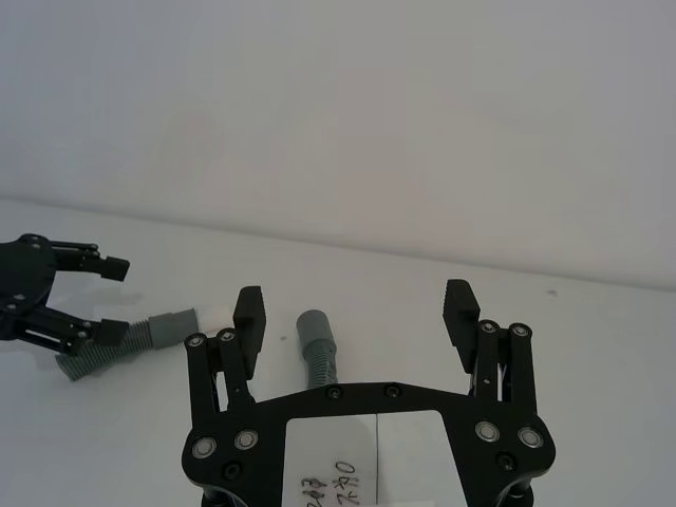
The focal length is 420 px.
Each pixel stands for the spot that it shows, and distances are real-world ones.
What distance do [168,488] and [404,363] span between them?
17.8cm

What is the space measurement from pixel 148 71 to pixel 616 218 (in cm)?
45.7

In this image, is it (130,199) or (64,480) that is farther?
(130,199)

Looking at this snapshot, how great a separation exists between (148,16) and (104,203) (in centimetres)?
22.9

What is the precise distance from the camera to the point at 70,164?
46.7 centimetres

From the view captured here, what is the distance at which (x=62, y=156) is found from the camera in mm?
463

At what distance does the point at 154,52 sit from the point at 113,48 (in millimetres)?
41

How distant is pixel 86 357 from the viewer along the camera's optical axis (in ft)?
0.97

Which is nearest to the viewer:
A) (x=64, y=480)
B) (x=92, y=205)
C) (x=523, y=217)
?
(x=64, y=480)

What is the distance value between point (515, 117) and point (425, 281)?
169mm

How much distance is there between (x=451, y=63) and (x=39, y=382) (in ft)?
1.29

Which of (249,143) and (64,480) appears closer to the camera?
(64,480)

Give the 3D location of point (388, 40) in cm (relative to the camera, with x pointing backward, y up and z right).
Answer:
(-33.2, 17.1, 3.9)

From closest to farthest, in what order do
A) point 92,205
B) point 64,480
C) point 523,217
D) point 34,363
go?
point 64,480
point 34,363
point 523,217
point 92,205

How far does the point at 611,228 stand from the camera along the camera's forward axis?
0.39 m

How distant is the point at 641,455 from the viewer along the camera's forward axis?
27.0 centimetres

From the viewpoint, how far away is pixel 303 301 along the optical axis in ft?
1.24

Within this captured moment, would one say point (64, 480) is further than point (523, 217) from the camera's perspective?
No

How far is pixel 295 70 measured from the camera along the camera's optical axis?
0.36 m

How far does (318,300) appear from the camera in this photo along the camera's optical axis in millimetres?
380

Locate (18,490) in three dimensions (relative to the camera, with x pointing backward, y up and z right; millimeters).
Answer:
(-234, -135, -183)

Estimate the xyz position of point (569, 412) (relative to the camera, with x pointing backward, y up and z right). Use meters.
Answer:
(-0.294, -0.114, 0.164)

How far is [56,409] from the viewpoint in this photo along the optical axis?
27.7 cm
